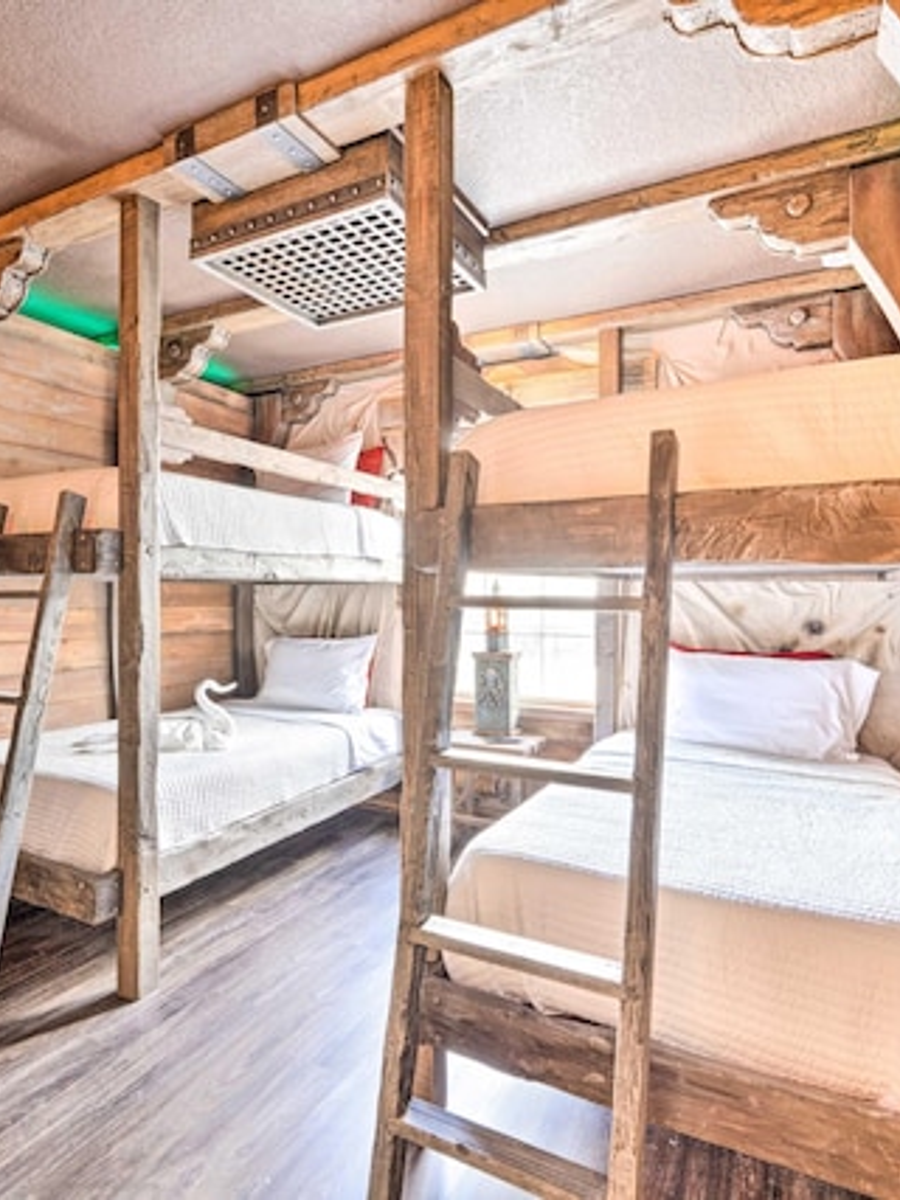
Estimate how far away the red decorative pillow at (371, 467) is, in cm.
427.3
